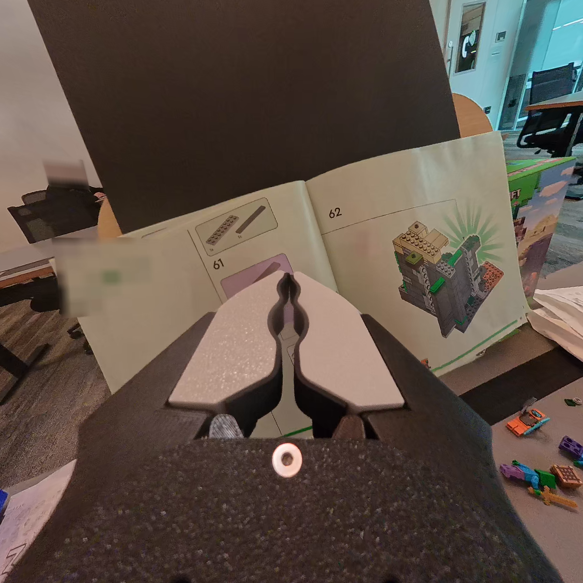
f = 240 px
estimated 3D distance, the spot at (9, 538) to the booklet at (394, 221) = 57.7 centimetres
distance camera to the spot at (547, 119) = 241.5 centimetres
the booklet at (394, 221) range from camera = 18.9 centimetres
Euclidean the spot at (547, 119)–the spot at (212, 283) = 381.7 centimetres
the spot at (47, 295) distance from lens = 161.2 centimetres
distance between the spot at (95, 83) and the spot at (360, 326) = 22.6 centimetres
